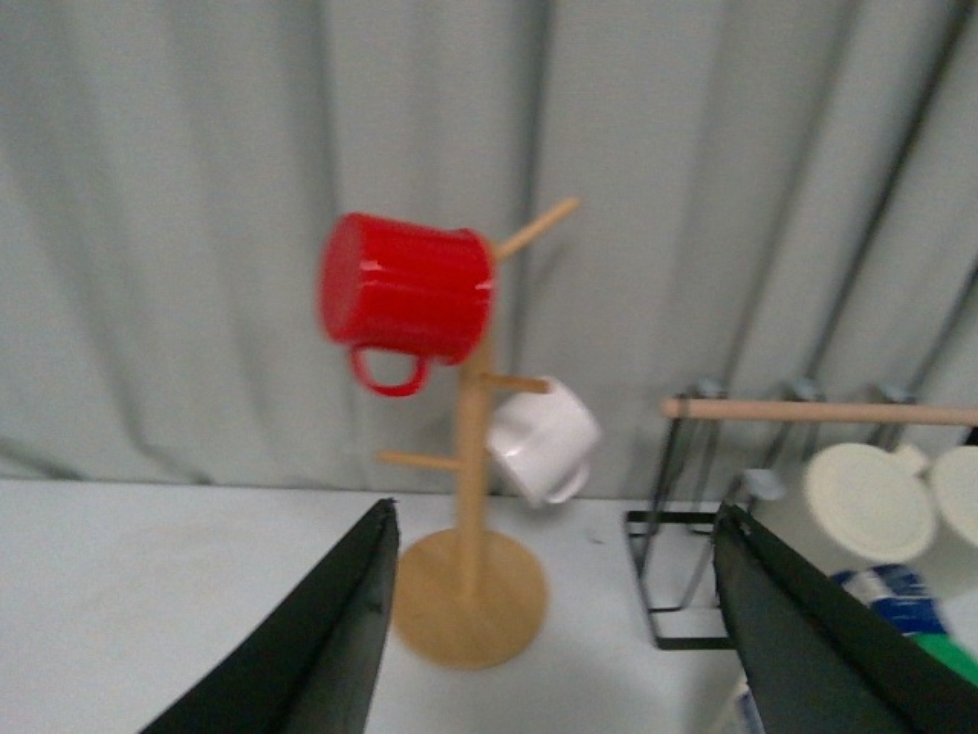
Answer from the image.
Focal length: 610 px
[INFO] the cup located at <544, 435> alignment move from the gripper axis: right by 3 cm, down by 16 cm
